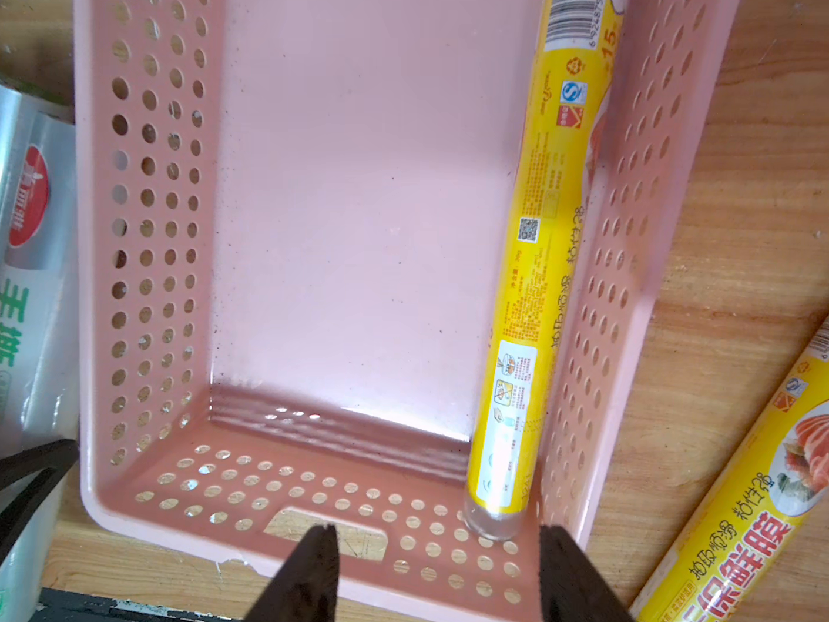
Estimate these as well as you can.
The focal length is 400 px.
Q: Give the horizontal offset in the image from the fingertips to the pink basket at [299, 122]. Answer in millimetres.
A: From here, 93 mm to the left.
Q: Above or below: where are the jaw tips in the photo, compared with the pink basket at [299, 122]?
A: The jaw tips appear below the pink basket at [299, 122] in the photo.
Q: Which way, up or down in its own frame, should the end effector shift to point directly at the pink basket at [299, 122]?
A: Move up.
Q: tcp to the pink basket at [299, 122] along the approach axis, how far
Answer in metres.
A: Close to 0.204 m.
